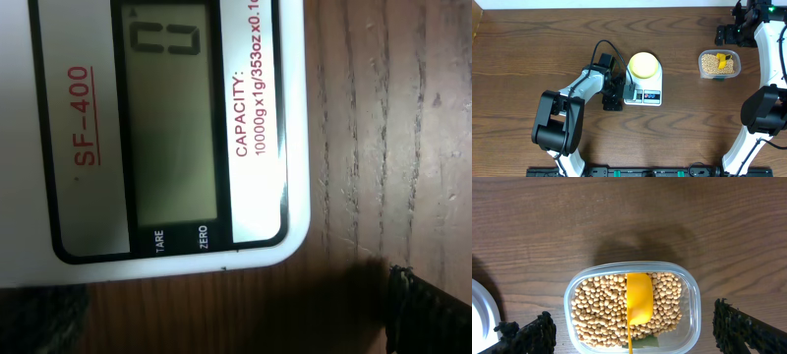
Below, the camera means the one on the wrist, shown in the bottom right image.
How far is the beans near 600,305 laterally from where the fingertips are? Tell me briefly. For the beans near 600,305: 1.4 in to the left.
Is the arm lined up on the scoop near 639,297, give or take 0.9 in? nope
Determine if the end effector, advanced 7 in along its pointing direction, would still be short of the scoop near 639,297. nope
